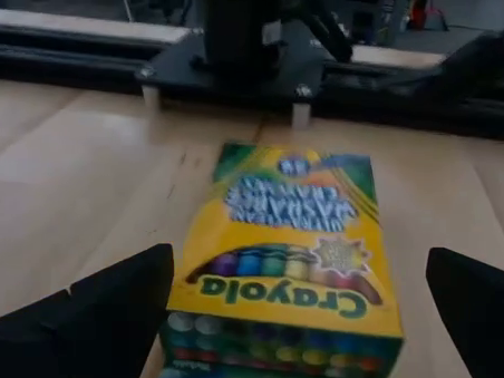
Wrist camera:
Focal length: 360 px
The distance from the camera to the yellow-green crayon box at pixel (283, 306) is 4 in.
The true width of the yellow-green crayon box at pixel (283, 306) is 3 in.
